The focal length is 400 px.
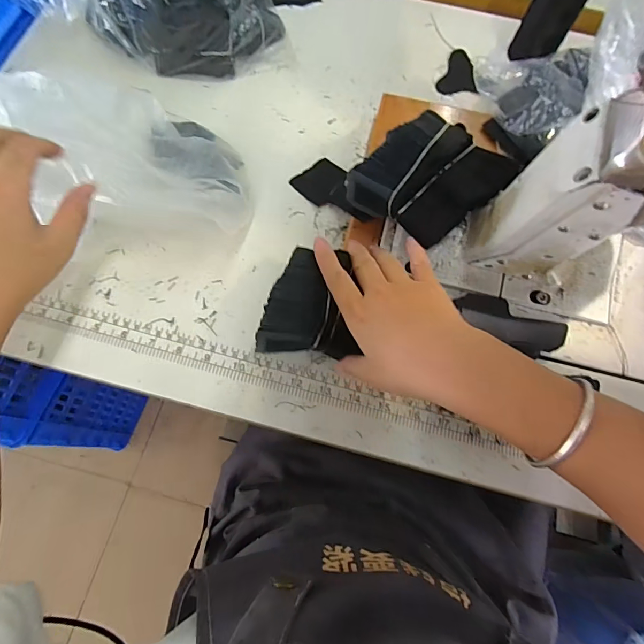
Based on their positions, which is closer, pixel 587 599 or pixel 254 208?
pixel 254 208

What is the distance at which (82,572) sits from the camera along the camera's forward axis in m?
0.92

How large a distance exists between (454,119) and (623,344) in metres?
0.26

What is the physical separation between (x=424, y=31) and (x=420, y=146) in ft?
0.81

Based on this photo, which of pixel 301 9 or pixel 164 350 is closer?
pixel 164 350

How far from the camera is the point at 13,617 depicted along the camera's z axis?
23.2 cm

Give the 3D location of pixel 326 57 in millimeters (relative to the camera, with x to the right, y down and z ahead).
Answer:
(4, -296, 450)

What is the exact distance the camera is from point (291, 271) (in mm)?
321

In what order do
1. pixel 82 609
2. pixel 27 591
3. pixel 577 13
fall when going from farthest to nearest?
1. pixel 82 609
2. pixel 577 13
3. pixel 27 591

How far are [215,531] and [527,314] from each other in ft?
1.35

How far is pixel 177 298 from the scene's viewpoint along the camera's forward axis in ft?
1.19

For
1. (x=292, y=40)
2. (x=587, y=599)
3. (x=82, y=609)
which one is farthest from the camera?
(x=82, y=609)

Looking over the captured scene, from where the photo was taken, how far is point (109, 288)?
365mm

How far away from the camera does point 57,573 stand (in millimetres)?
917

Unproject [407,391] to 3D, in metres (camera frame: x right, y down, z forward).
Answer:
(0.054, 0.044, 0.253)

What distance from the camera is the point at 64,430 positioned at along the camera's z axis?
2.531ft

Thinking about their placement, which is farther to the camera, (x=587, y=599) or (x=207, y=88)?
(x=587, y=599)

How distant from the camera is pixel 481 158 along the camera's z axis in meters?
0.34

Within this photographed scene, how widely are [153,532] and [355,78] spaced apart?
1.05 m

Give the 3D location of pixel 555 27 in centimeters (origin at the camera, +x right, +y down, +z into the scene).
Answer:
(22.9, -28.9, 39.5)

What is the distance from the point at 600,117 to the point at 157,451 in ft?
3.58

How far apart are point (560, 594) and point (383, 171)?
23.80 inches

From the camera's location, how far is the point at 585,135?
0.749 ft
